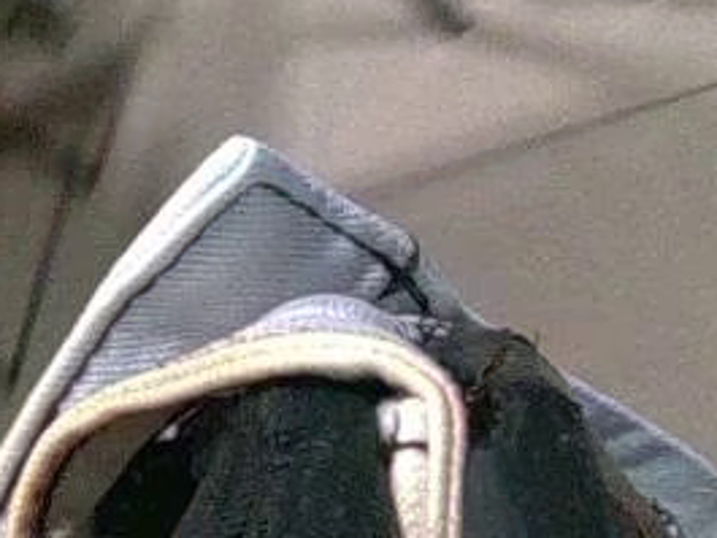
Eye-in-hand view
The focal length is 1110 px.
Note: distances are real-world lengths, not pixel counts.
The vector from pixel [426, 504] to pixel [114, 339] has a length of 3.9 cm.
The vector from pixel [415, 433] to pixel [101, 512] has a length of 3.7 cm.
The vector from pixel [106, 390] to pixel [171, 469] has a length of 0.9 cm.
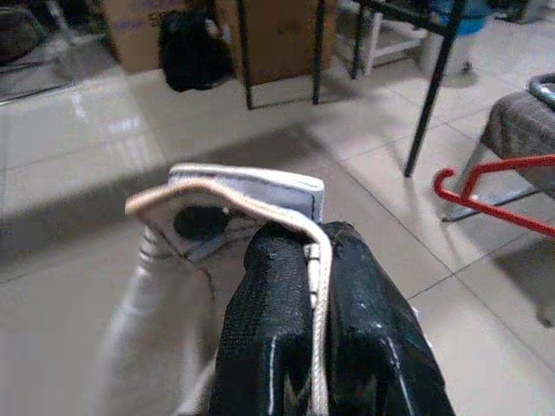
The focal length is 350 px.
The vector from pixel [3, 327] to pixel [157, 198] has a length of 103.7 cm.
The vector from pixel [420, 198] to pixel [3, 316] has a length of 125.5 cm.
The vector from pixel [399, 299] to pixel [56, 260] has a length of 113.2 cm.
